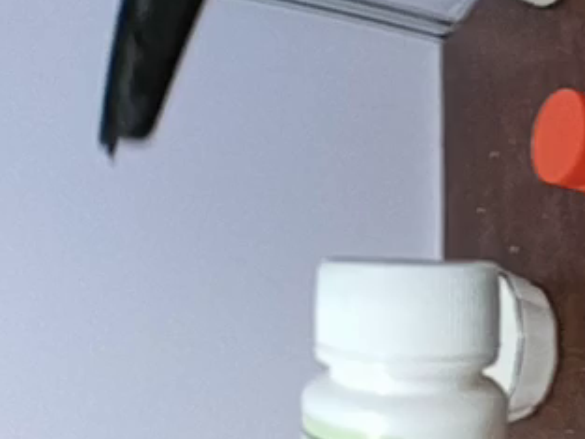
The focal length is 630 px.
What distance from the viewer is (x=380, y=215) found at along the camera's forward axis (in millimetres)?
738

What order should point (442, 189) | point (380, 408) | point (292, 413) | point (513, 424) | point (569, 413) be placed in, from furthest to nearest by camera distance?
point (442, 189) > point (292, 413) > point (513, 424) > point (569, 413) > point (380, 408)

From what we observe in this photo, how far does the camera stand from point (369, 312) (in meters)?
0.076

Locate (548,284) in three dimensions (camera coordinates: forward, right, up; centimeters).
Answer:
(47.7, 20.5, -5.5)

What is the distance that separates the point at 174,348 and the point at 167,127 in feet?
0.834

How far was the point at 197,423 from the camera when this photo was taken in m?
0.634

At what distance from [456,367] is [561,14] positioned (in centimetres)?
52.3

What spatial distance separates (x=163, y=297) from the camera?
26.34 inches

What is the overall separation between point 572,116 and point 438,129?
19.84 inches

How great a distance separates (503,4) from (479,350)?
635 millimetres

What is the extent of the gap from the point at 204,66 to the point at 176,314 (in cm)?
30.6

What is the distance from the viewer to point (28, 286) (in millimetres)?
646

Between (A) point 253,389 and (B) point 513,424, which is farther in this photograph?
(A) point 253,389

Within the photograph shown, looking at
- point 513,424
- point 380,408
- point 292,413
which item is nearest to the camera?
point 380,408

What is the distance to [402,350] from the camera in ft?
0.244

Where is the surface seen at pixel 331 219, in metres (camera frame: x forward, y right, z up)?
(0.727, 0.045, 0.000)

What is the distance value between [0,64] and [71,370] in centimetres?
37.8

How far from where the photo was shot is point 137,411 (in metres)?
0.627

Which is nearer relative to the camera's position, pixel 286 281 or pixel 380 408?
pixel 380 408

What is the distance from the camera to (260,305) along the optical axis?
2.243 feet

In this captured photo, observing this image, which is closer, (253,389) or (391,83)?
(253,389)

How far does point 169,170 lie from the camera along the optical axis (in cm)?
71.3

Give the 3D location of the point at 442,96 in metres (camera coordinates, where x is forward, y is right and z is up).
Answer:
(0.766, 0.187, 0.155)
